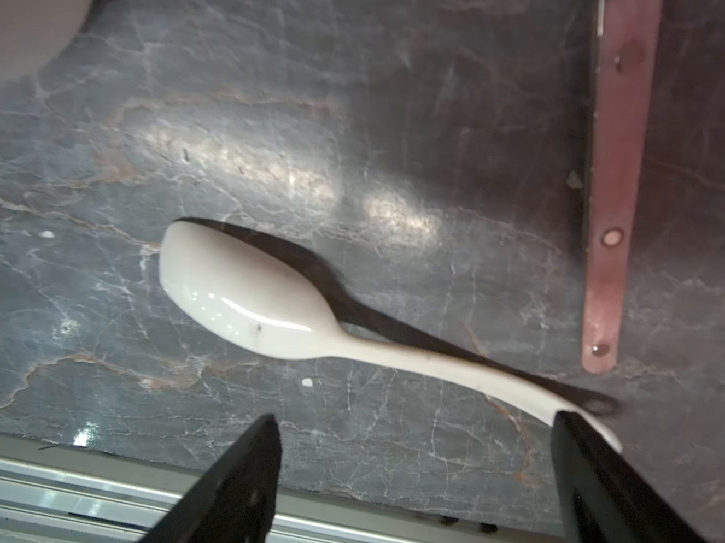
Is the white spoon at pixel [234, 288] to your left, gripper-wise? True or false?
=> True
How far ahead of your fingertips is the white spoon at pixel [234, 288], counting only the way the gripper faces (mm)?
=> 34
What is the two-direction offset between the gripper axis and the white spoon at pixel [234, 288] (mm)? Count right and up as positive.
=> [-59, 20]
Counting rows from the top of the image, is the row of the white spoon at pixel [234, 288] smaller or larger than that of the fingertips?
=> Smaller
